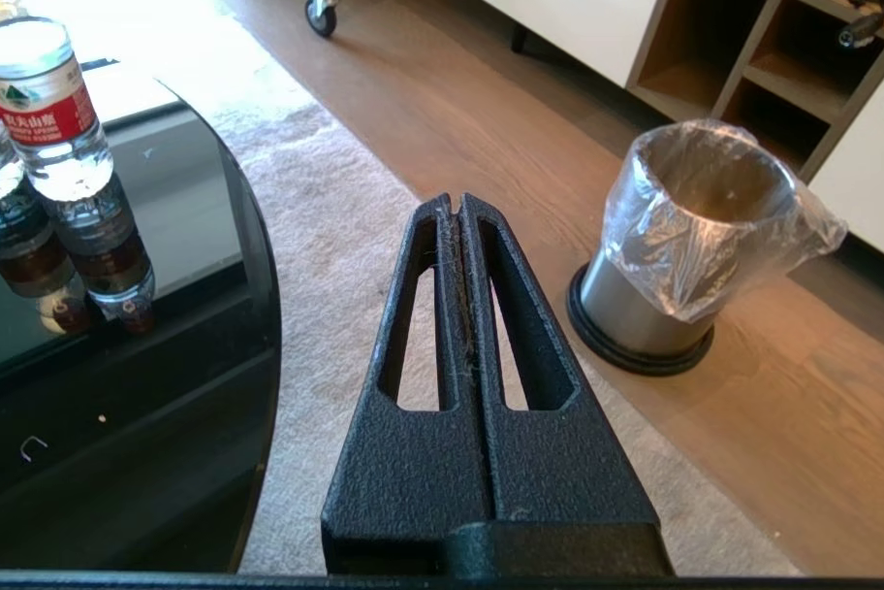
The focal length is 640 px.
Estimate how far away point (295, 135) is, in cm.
128.6
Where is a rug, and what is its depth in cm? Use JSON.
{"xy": [337, 205], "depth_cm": 115.5}
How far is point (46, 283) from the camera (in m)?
0.436
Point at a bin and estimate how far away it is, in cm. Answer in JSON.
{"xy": [712, 246], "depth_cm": 72.7}
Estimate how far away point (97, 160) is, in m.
0.470
